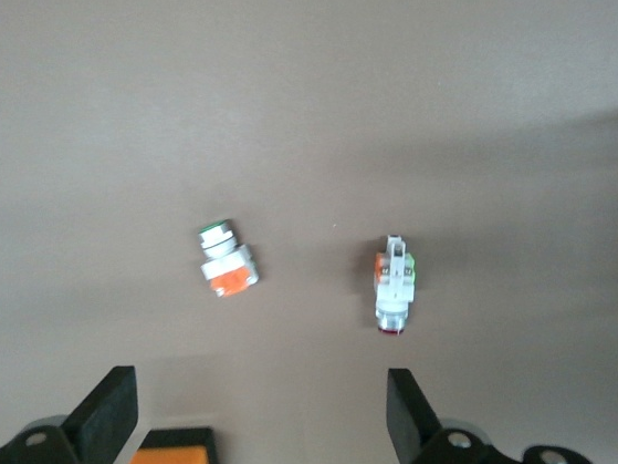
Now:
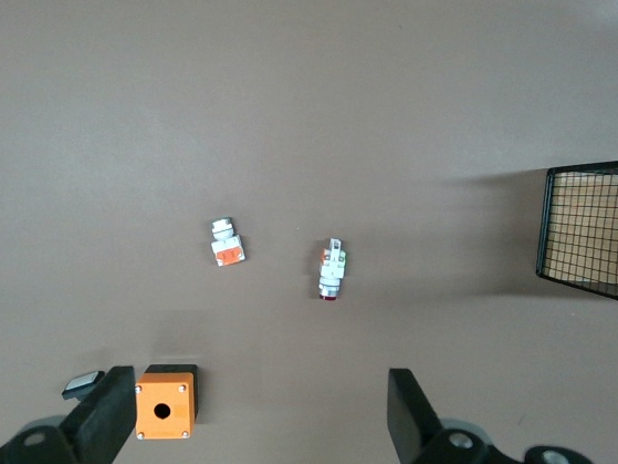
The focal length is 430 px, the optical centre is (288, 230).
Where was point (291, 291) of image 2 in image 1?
[334, 319]
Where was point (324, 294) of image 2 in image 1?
[385, 325]
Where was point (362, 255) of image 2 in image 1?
[439, 255]
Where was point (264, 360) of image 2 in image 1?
[305, 416]
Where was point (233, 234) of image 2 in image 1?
[236, 245]
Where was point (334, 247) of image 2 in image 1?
[395, 253]
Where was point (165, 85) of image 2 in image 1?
[99, 25]
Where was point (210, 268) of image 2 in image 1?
[209, 298]
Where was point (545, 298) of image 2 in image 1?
out of view
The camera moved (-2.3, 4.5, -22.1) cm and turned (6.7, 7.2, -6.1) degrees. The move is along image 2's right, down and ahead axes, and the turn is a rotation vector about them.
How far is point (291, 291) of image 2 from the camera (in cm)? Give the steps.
Match in image 1: (334, 319)
Lens distortion: small
Corrected for the turn = (334, 319) rotated by (-6.7, -7.2, 6.1) degrees = (268, 374)
Parallax in y = 374 − 291 = 83 px
Pixels from centre = 374 − 230 = 144 px
Depth = (focal length × move down − pixels from centre × move ahead) ÷ parallax = (430 × 4.5 − 144 × (-22.1)) ÷ 83 = (1935 − (-3182.4)) ÷ 83 = 5117.4 ÷ 83 = 61.7 cm
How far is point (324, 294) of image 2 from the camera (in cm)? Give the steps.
Match in image 1: (385, 325)
Lens distortion: small
Corrected for the turn = (385, 325) rotated by (-6.7, -7.2, 6.1) degrees = (318, 384)
Parallax in y = 384 − 294 = 90 px
Pixels from centre = 384 − 230 = 154 px
Depth = (focal length × move down − pixels from centre × move ahead) ÷ parallax = (430 × 4.5 − 154 × (-22.1)) ÷ 90 = (1935 − (-3403.4)) ÷ 90 = 5338.4 ÷ 90 = 59.3 cm
